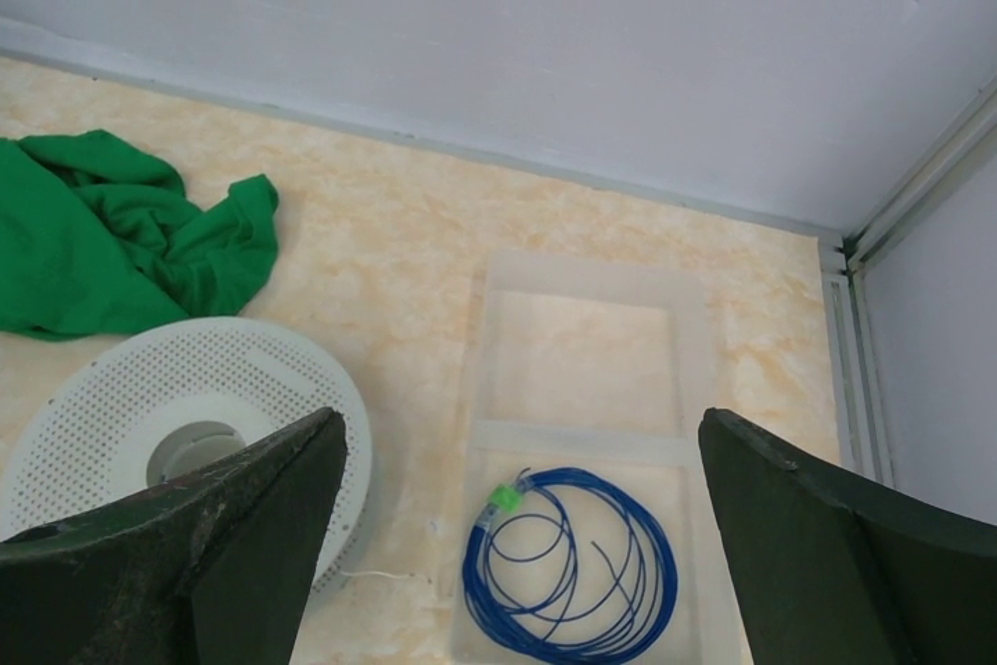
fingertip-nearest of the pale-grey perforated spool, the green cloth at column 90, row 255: The pale-grey perforated spool.
